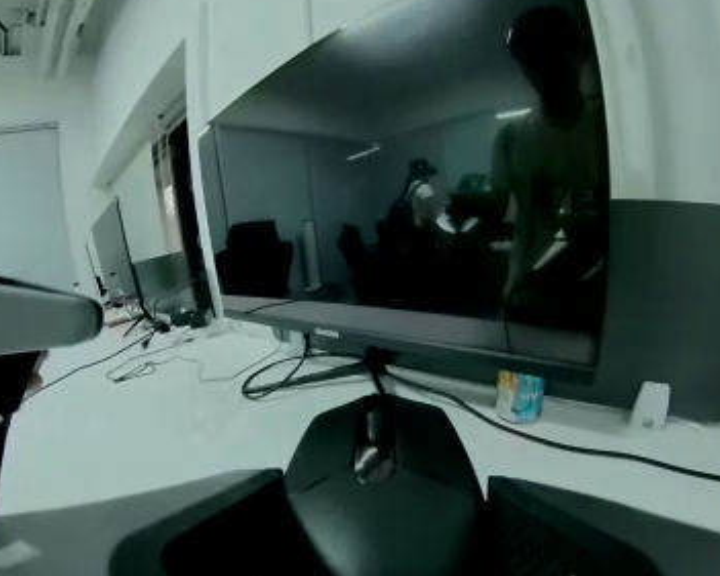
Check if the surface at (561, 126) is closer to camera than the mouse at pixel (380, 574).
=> No.
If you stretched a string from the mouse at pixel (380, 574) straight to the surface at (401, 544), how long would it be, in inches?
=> 0.4
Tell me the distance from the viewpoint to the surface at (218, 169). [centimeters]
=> 50.4
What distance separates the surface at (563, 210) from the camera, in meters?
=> 0.202
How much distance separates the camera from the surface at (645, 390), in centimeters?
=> 25.0
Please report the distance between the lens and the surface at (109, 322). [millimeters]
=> 1246
